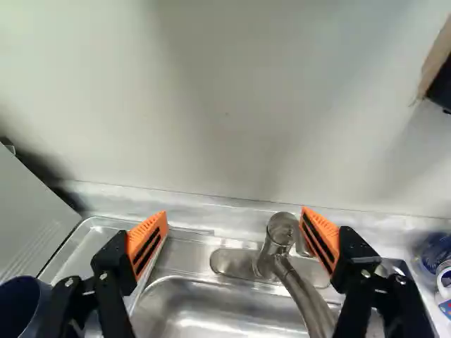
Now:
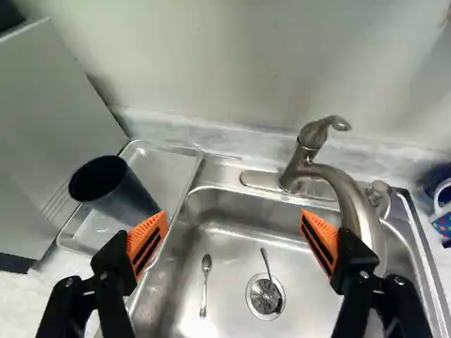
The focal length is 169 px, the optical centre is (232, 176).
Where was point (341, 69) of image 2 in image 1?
[306, 149]
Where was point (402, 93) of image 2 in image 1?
[379, 168]
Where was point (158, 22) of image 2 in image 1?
[101, 109]
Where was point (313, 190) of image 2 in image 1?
hidden
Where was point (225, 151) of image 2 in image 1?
[194, 224]
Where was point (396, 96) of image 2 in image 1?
[373, 171]
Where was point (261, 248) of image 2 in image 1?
out of view
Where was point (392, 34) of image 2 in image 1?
[357, 116]
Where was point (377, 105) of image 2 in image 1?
[353, 180]
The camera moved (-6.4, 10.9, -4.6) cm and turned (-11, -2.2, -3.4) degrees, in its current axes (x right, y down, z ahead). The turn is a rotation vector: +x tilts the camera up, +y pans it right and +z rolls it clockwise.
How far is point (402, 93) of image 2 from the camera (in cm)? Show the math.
In image 1: (379, 168)
Lens distortion: too large to triangulate
Depth by eye: about 31.2 cm
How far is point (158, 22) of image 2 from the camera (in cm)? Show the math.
In image 1: (101, 109)
Lens distortion: small
Corrected for the turn = (101, 109) rotated by (11, 2.2, 3.4) degrees = (103, 62)
Shift in x = 103 - 158 = -55 px
Pixels from centre = 103 - 232 = -129 px
Depth = (focal length * move right - pixels from centre * move ahead) / shift = (169 * (-6.4) - (-129) * (-4.6)) / (-55) = (-1081.6 - 593.4) / (-55) = -1675 / (-55) = 30.5 cm
